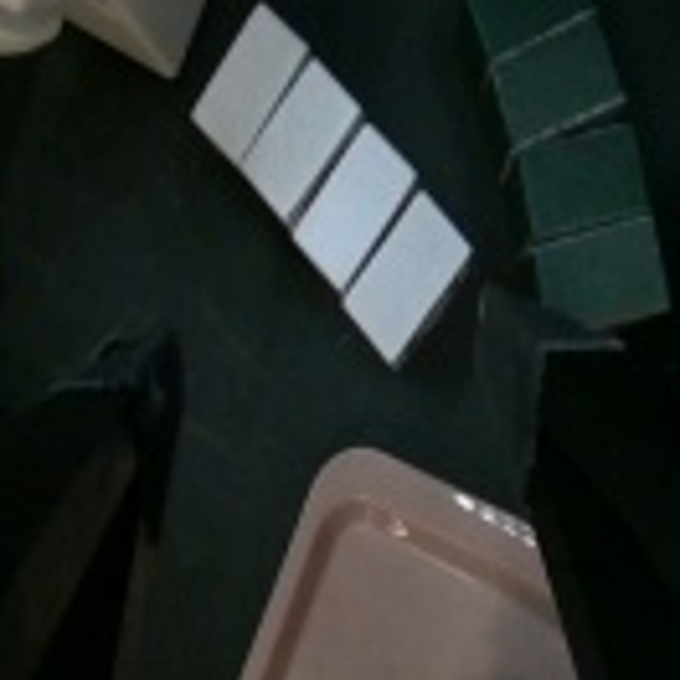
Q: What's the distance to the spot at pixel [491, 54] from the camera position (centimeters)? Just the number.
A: 24.6
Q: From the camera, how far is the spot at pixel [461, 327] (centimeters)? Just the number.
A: 27.7
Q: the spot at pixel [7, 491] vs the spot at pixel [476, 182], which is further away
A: spot at pixel [476, 182]
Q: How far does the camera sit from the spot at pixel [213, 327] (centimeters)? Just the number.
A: 28.7
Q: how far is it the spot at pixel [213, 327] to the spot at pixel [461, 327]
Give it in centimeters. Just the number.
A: 8.6
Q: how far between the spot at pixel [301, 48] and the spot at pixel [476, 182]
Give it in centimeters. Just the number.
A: 7.1
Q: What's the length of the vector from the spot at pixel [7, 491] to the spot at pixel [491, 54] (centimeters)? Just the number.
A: 19.5
